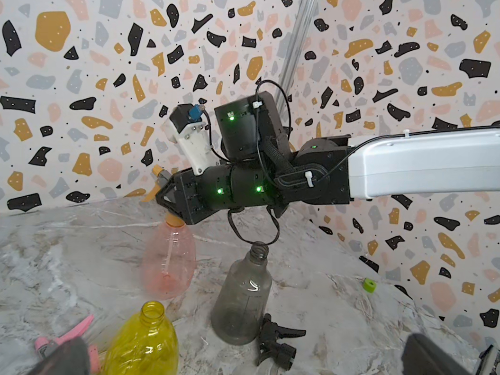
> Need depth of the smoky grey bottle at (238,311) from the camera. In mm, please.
481 millimetres
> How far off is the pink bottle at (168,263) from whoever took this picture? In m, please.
0.522 metres
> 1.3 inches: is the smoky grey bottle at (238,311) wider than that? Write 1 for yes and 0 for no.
1
